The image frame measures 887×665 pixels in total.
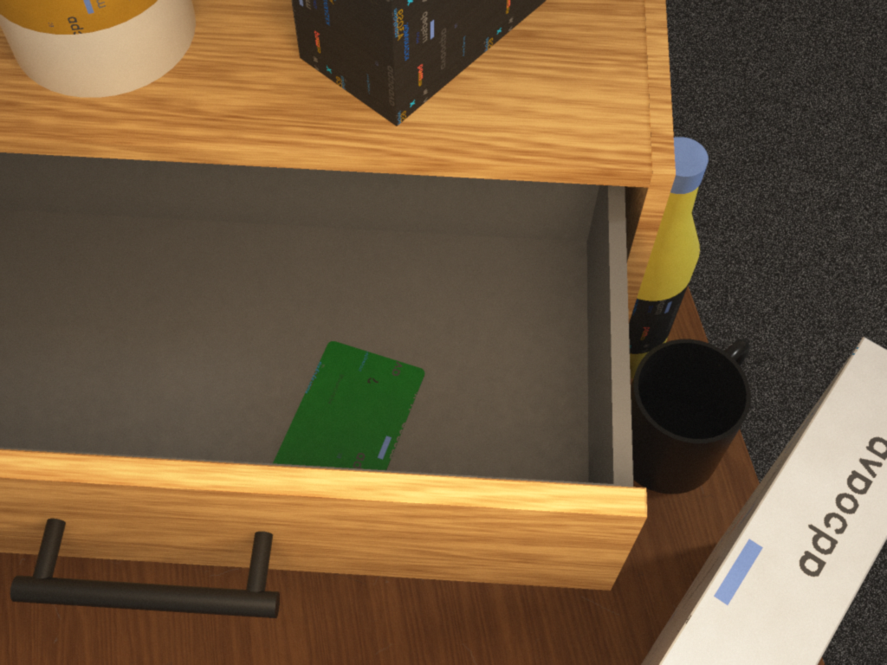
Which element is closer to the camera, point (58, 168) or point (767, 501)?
point (767, 501)

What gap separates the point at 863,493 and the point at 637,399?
258 millimetres

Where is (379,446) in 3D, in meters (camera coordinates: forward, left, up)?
(0.536, 0.032, -0.057)

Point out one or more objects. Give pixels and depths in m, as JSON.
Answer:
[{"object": "card", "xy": [351, 410], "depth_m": 0.545}]

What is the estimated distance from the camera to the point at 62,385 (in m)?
0.552

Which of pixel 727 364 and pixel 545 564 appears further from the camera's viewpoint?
pixel 727 364

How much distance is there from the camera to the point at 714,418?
0.794 metres

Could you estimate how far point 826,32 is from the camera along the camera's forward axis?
192.1 cm

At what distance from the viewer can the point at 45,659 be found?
2.361 feet

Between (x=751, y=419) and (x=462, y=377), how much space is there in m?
1.080

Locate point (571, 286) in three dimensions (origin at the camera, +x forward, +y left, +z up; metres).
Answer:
(0.585, -0.069, 0.025)

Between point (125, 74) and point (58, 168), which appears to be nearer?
point (125, 74)

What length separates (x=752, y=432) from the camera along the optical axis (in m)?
1.532

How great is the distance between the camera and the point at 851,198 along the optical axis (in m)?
1.739

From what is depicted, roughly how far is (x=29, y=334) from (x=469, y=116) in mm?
260

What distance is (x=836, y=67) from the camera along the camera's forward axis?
74.01 inches

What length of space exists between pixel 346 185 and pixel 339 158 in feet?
0.262

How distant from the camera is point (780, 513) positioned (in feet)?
1.517
